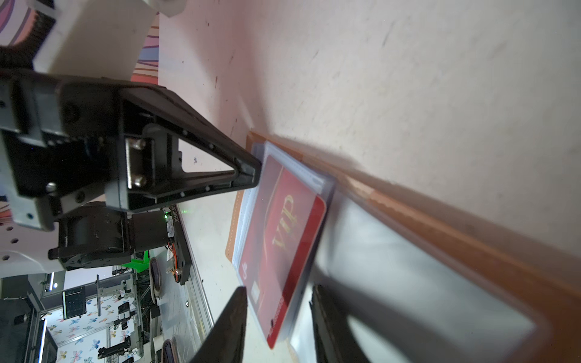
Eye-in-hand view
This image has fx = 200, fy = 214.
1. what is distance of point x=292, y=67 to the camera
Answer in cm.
~10.5 centimetres
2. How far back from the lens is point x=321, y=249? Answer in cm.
~10.4 centimetres
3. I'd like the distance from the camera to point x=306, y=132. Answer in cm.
~10.3 centimetres
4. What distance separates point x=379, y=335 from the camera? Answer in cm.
~8.1 centimetres
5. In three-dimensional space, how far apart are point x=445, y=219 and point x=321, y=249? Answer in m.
~0.056 metres
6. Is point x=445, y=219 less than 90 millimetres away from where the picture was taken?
Yes
